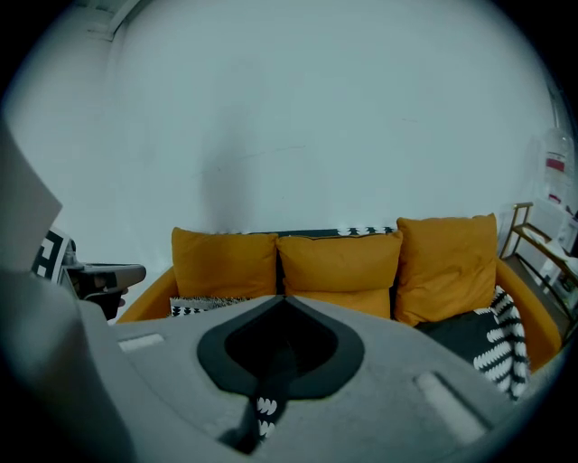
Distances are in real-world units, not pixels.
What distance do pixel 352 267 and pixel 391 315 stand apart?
29.2 centimetres

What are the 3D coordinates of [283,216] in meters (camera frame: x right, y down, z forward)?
(-0.013, -0.045, 0.501)

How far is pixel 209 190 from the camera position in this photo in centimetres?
50.9

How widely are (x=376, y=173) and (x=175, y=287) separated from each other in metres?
0.950

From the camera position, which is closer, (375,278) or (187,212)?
(375,278)

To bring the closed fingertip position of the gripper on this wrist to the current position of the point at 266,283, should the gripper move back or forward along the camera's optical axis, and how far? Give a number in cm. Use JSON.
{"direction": "forward", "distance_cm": 28.8}

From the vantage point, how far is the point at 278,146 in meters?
0.398

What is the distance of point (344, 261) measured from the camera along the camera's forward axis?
329 mm

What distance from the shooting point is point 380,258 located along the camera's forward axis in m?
0.313

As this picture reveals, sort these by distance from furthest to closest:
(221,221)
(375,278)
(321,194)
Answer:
(221,221), (321,194), (375,278)

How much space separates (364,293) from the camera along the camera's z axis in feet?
1.194

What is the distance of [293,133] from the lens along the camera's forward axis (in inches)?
14.61

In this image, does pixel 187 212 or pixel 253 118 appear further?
pixel 187 212

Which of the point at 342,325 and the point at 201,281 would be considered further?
the point at 201,281

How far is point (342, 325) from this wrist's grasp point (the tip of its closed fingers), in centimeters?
5.8

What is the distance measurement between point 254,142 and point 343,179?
315mm

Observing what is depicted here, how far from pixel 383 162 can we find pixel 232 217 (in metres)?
0.583

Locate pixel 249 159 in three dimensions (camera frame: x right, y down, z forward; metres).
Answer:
(-0.126, -0.237, 0.432)

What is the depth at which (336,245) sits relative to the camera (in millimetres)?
347

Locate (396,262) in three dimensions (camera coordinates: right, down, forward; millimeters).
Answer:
(309, 95, 317)

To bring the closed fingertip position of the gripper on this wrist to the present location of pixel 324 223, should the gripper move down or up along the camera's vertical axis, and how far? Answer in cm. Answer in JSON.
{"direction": "up", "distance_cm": 7.1}

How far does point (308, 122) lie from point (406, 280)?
1.869 ft

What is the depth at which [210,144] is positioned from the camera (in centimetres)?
42.3

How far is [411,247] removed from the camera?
31.7 centimetres

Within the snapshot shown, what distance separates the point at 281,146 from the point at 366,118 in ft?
0.911

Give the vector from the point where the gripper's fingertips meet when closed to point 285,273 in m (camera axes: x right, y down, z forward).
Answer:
(0.005, 0.082, 0.297)

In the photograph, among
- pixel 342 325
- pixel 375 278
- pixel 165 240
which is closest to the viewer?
pixel 342 325
